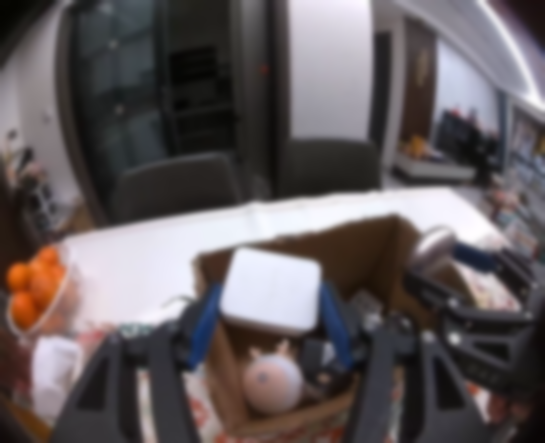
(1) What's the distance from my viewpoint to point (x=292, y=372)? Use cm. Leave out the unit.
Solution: 17.0
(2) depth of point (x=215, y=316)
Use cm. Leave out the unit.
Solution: 10.1
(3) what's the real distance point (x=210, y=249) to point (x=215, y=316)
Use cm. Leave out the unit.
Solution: 30.8
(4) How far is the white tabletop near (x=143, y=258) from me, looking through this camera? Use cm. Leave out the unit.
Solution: 37.5
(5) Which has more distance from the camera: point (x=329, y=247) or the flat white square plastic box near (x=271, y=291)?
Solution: point (x=329, y=247)
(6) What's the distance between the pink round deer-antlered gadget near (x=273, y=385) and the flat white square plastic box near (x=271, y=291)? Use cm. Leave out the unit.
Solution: 12.5
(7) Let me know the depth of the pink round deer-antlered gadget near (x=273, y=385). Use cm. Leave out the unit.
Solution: 16.1
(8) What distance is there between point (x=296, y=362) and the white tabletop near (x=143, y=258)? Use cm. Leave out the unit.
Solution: 35.2
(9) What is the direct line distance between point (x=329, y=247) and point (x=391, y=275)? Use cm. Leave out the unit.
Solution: 11.4
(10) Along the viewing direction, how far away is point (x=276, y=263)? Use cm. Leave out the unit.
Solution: 12.0
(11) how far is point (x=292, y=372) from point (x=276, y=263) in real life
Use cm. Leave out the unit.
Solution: 13.0
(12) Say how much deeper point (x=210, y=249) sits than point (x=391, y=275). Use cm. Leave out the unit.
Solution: 15.5
